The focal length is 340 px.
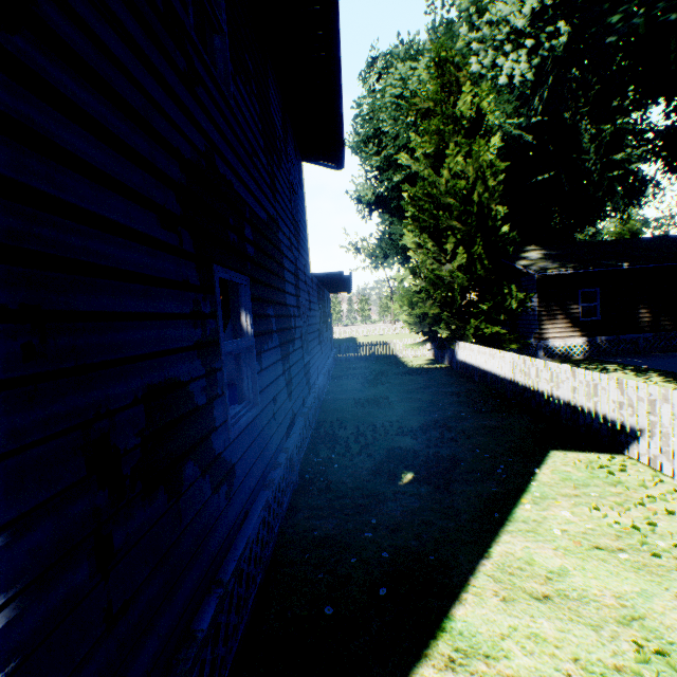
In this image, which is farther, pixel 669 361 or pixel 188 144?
pixel 669 361

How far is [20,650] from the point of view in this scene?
3.73 ft

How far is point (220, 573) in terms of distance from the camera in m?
2.65

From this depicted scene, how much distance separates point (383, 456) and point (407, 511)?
6.79ft

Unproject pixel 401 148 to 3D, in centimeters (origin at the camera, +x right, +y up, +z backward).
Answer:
(770, 2324, -4144)

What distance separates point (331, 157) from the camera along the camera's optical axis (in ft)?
34.6

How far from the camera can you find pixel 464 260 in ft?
52.2

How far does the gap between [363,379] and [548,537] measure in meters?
11.9

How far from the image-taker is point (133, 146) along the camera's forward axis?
1962 mm

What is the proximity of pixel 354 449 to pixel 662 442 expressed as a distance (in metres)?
5.48

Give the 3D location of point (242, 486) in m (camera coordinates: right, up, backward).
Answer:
(-0.95, -1.46, -3.35)

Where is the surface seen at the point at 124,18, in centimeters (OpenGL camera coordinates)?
(-124, 185, -196)

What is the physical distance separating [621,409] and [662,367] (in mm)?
11004

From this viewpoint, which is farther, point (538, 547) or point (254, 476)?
point (538, 547)

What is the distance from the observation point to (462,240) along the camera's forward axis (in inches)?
621

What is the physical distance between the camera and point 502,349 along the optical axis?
1653 centimetres

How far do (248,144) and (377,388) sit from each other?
10877mm

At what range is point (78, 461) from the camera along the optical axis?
1.42 meters

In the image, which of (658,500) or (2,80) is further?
(658,500)

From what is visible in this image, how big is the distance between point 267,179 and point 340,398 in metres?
8.81

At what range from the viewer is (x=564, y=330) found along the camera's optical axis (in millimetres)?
17438

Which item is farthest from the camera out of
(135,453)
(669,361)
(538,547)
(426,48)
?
(426,48)

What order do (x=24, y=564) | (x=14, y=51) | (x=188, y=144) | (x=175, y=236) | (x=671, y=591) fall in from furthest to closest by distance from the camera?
1. (x=671, y=591)
2. (x=188, y=144)
3. (x=175, y=236)
4. (x=14, y=51)
5. (x=24, y=564)
